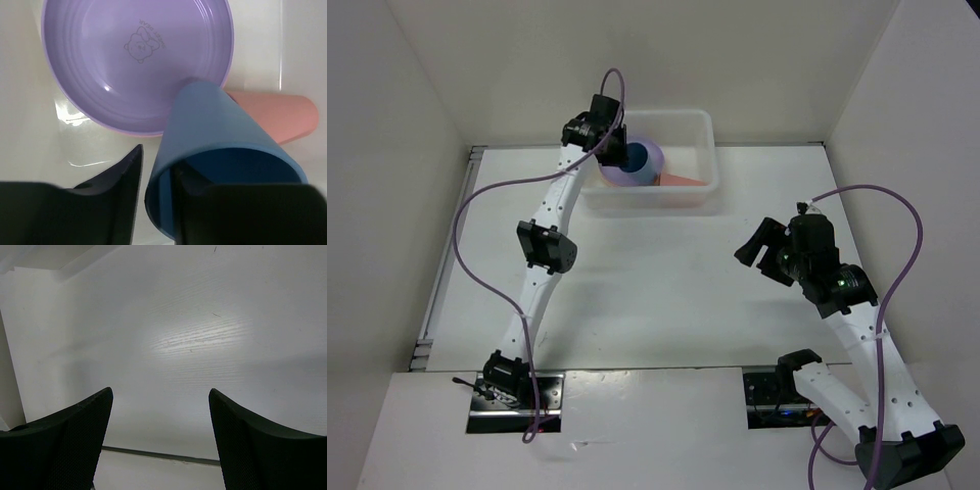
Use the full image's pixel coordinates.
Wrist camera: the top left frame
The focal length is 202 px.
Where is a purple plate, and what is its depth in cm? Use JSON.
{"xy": [133, 51], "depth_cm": 23.7}
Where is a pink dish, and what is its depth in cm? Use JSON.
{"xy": [281, 114], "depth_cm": 23.1}
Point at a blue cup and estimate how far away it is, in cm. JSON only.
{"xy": [219, 127], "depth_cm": 11.4}
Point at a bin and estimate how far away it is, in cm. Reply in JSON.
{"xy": [31, 127], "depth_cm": 19.7}
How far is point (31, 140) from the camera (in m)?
0.196
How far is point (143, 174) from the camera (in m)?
0.288
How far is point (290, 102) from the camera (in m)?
0.243
